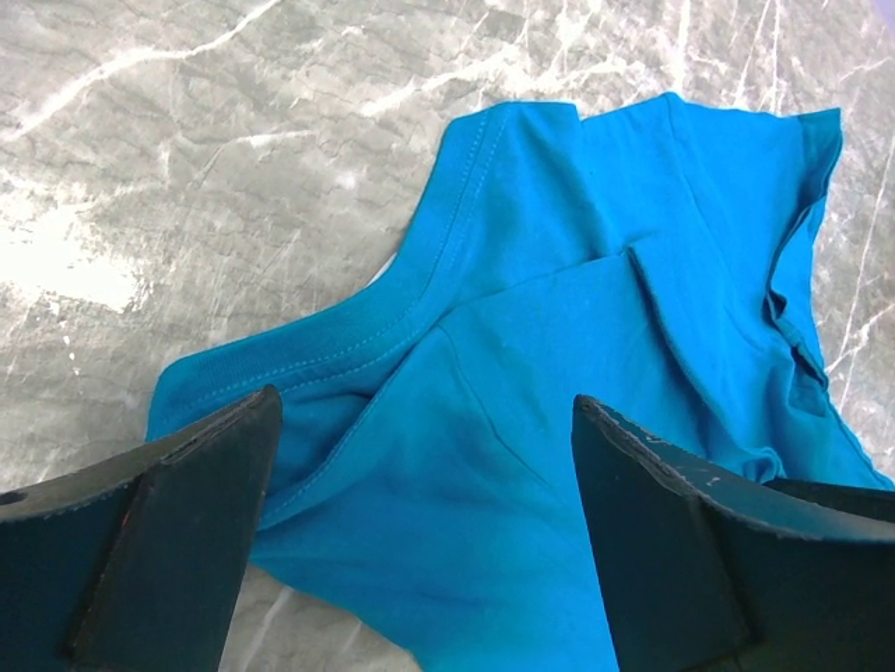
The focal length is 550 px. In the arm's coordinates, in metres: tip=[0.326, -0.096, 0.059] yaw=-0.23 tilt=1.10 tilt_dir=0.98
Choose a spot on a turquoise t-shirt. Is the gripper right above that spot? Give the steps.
Turquoise t-shirt: pixel (617, 258)
Going straight down, the gripper lands at: (358, 401)
Error right in the picture ~ 0.124 m
Error up in the picture ~ 0.066 m
Picture right, in the arm's axes = (cos(yaw), sin(yaw)) = (cos(-0.23), sin(-0.23)) = (0.974, -0.228)
Picture up, in the arm's axes = (-sin(yaw), cos(yaw)) = (0.228, 0.974)
Move = error right * picture right + error up * picture up = 0.124 * (0.974, -0.228) + 0.066 * (0.228, 0.974) = (0.136, 0.036) m
Target = tip + move = (0.326, -0.096) + (0.136, 0.036) = (0.462, -0.060) m
Distance to move = sqrt(0.136**2 + 0.036**2) = 0.141 m
Lined up (within 0.02 m)? 0.141 >= 0.02, so no
